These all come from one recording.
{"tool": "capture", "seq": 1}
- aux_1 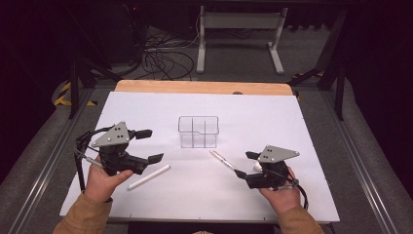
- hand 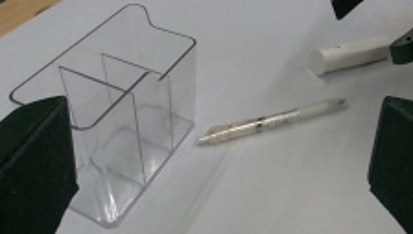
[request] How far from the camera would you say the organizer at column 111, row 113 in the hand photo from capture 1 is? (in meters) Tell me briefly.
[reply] Roughly 0.225 m from the viewpoint.
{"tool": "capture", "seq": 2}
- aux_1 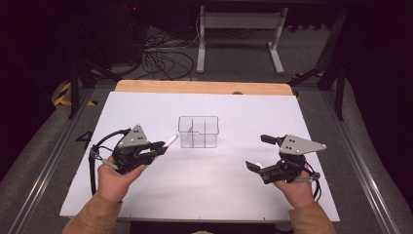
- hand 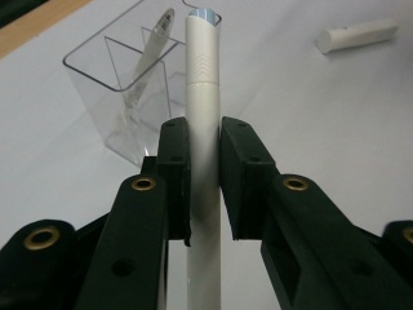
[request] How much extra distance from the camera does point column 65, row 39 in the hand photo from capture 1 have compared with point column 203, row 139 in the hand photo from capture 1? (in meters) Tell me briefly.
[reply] My estimate is 0.118 m.
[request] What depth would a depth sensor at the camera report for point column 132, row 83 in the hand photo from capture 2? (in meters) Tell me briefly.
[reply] I'd say 0.178 m.
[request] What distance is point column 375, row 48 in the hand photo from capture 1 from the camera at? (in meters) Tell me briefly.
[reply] Looks like 0.420 m.
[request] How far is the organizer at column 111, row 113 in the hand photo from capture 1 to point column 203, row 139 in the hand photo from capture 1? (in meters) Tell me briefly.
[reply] My estimate is 0.127 m.
